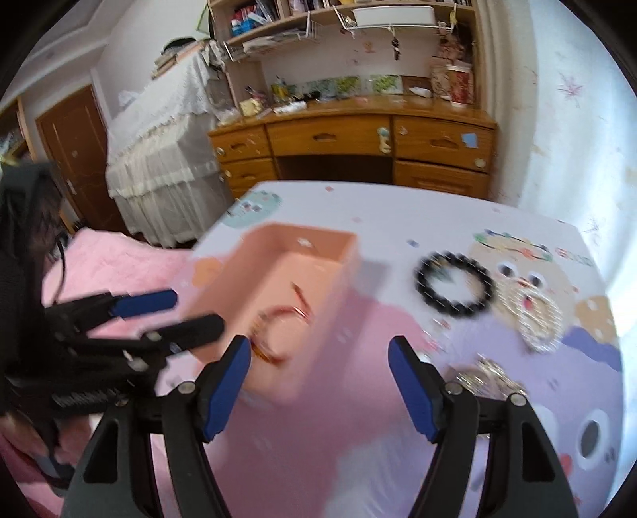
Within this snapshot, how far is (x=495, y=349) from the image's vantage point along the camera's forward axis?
17.9cm

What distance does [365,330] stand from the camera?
22.5 cm

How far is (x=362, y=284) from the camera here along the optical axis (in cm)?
26.4

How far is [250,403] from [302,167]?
1.075 meters

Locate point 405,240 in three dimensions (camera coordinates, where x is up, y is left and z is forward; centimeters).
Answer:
(4.4, -11.0, 29.9)

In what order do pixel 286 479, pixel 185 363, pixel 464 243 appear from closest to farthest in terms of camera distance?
1. pixel 286 479
2. pixel 185 363
3. pixel 464 243

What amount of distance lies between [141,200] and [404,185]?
1.705 metres

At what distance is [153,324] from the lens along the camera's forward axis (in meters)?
0.278

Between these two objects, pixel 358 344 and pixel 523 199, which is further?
pixel 523 199

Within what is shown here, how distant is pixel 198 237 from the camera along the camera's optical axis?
1461 millimetres

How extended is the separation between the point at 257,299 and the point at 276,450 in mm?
166

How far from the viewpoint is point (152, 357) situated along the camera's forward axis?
0.087 meters

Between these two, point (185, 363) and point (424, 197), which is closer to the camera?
point (185, 363)

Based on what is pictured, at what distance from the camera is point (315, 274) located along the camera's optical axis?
0.930ft

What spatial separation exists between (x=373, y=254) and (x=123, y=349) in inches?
10.59

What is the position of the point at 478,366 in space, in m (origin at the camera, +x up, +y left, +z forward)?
(-0.081, -0.140, 0.170)

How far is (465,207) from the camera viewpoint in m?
0.327
